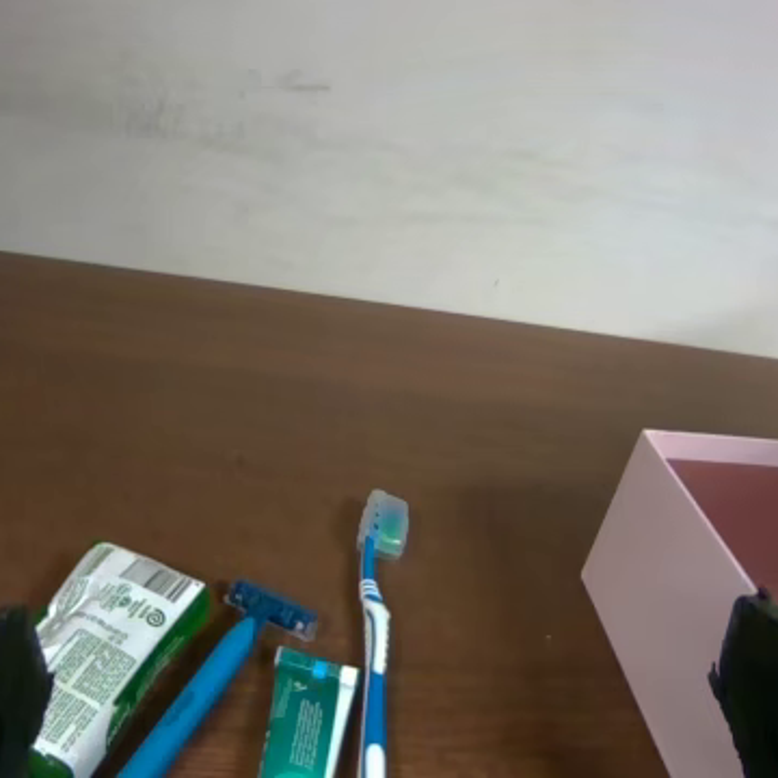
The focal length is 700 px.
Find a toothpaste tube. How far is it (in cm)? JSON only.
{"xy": [316, 683], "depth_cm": 27.1}
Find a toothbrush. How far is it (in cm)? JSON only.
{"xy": [383, 526], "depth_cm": 35.3}
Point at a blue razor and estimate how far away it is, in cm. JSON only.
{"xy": [269, 608], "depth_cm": 29.9}
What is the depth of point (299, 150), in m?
0.565
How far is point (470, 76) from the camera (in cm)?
53.9
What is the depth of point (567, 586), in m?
0.357
